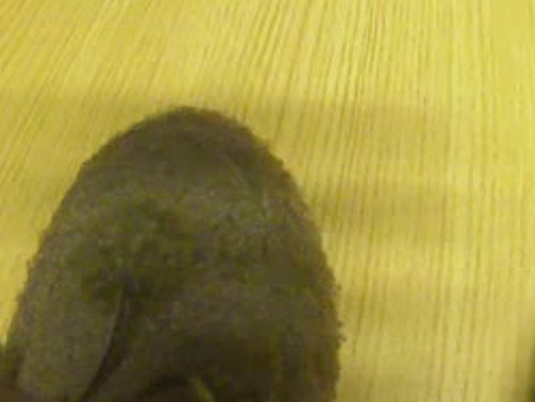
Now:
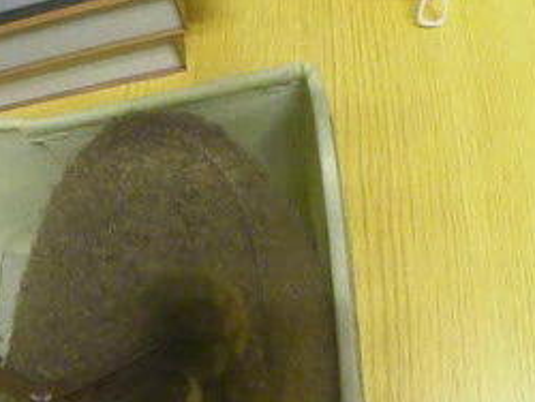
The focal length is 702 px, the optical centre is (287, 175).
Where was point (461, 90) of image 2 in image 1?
out of view
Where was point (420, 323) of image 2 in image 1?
out of view
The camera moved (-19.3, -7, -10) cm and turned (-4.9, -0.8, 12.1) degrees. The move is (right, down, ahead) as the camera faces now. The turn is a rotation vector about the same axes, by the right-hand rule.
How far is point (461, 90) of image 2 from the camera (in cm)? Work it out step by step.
Same point in image 1: out of view, so can't triangulate
Depth ≈ 40.5 cm
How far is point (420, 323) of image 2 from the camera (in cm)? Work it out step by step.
Same point in image 1: out of view, so can't triangulate
Depth ≈ 34.1 cm
